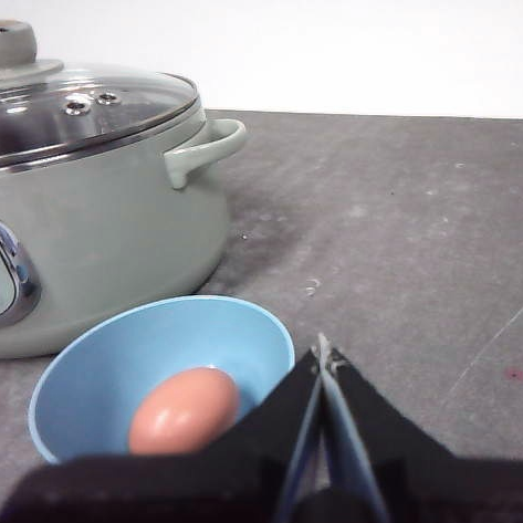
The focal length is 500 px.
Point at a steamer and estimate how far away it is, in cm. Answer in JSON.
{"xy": [83, 243], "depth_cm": 28.7}
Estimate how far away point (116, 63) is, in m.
0.883
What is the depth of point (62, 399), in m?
0.241
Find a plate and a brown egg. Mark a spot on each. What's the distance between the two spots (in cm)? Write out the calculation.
Plate: pixel (95, 382), depth: about 26.0 cm
Brown egg: pixel (184, 410), depth: about 23.9 cm
Difference across the image: about 5.2 cm
Depth difference = 26.0 - 23.9 = 2.1 cm
Distance = sqrt(difference across the image^2 + depth difference^2) = sqrt(5.2^2 + 2.1^2) = 5.6 cm
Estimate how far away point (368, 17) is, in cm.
71.2
